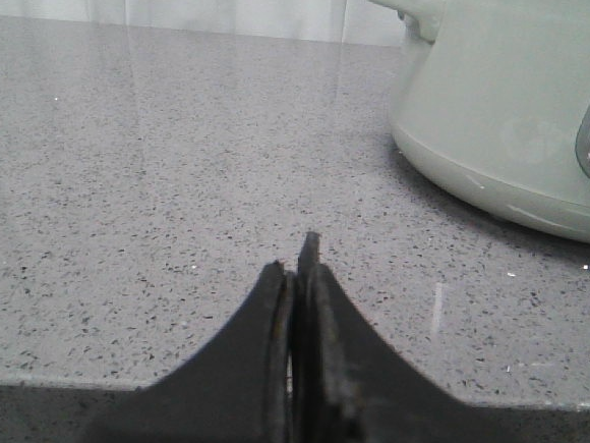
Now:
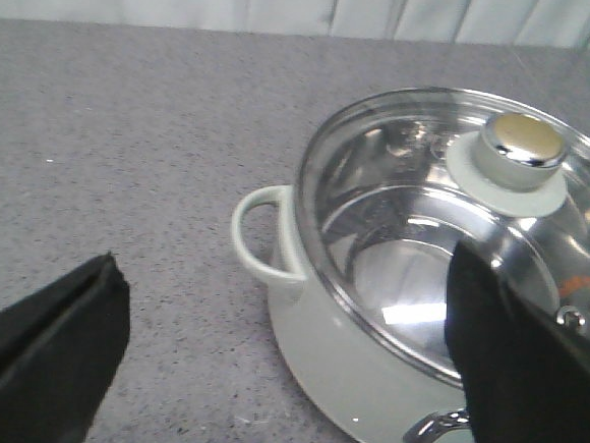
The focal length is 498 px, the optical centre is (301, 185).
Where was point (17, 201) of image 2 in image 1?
[143, 94]
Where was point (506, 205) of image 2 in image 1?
out of view
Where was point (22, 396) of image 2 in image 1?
on the gripper
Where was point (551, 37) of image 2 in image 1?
out of view
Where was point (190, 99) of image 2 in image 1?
[295, 65]
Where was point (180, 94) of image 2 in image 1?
[286, 62]
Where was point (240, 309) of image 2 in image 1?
[357, 157]
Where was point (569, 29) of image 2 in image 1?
out of view
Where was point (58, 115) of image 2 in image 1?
[180, 64]
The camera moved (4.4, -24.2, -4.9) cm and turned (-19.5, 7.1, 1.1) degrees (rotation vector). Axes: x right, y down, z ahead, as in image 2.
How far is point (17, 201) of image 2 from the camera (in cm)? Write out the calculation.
Same point in image 1: (143, 94)
Lens distortion: small
Corrected for the turn = (143, 94) rotated by (19.5, -7.1, -1.1) degrees = (40, -108)
Disparity in y = -108 - 201 = -309 px
Pixels from centre = -108 - 185 = -293 px
Depth = (focal length * move down - pixels from centre * move ahead) / disparity = (498 * (-24.2) - (-293) * (-4.9)) / (-309) = (-12051.6 - 1435.7) / (-309) = -13487.3 / (-309) = 43.6 cm
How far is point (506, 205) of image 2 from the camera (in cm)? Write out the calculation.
Same point in image 1: out of view, so can't triangulate
Estimated depth ~ 26.9 cm
